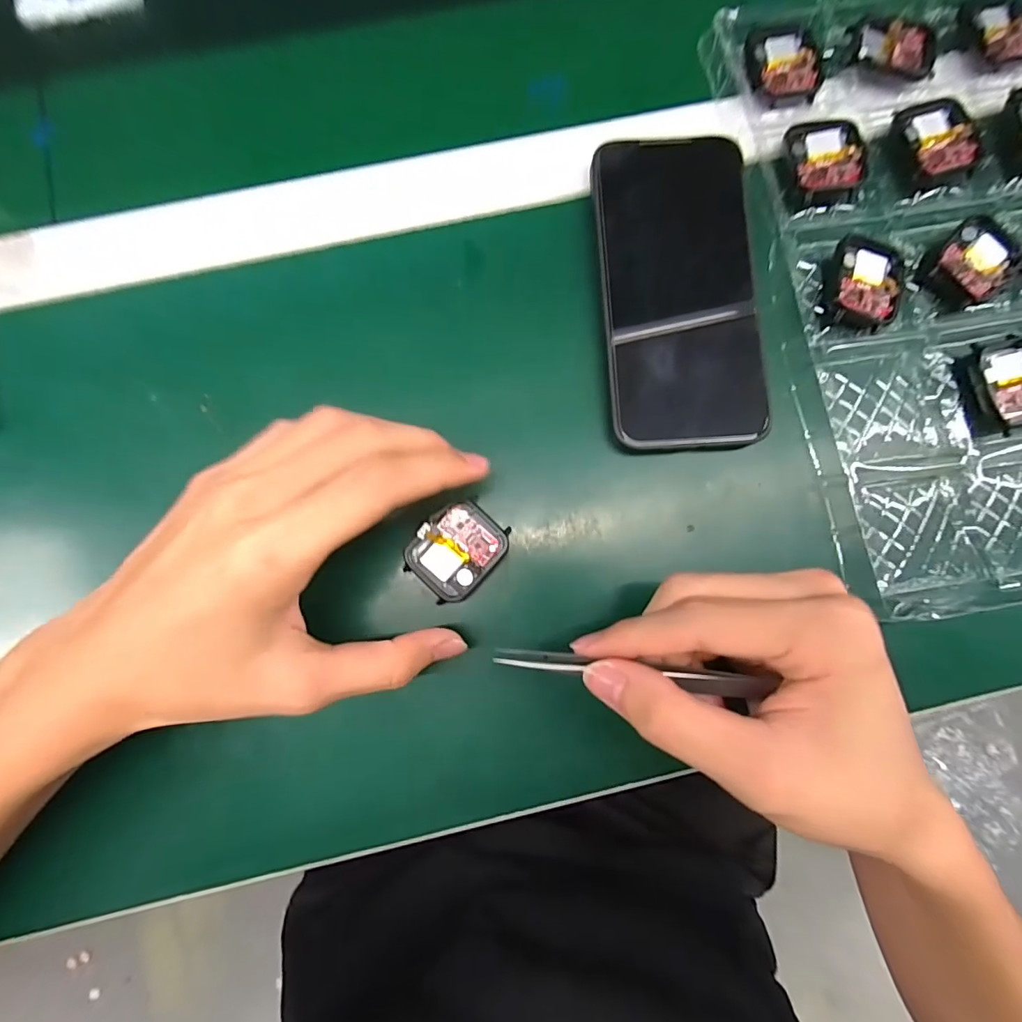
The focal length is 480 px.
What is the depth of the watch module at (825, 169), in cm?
25.3
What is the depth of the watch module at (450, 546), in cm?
23.2
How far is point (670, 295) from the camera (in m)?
0.240
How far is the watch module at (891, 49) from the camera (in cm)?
26.7
